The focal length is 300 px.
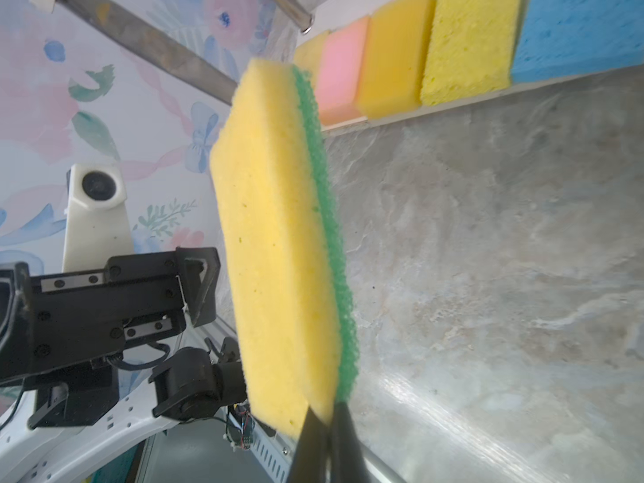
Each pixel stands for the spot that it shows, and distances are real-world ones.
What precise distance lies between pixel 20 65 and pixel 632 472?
33.51 inches

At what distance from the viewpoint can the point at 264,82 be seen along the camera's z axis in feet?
0.306

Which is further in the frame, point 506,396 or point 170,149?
point 170,149

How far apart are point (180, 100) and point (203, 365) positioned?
0.510 metres

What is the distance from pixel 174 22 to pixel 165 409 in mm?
668

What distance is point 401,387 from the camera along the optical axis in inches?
13.13

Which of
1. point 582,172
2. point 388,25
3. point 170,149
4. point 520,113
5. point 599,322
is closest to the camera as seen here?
point 599,322

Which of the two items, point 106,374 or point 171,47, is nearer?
point 106,374

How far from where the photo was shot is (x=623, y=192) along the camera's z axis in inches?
9.34

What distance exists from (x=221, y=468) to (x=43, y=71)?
69.5cm

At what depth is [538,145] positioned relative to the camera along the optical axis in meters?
0.285

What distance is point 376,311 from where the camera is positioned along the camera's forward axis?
0.374 meters

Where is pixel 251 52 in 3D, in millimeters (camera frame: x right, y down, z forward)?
(-170, -426, 733)

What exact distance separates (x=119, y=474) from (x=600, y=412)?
111.1 cm

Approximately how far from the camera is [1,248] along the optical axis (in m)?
0.503

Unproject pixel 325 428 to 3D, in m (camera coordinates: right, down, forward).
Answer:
(0.001, 0.046, 0.078)

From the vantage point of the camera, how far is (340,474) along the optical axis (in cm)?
6.3

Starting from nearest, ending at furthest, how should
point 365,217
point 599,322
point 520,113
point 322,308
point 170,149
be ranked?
point 322,308 → point 599,322 → point 520,113 → point 365,217 → point 170,149

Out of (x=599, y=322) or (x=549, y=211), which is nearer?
(x=599, y=322)

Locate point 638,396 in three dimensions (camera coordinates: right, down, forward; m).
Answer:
(0.232, 0.106, 0.211)

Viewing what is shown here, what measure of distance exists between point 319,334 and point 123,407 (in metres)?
0.460

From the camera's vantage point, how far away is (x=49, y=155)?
519 mm

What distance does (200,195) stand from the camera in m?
0.710
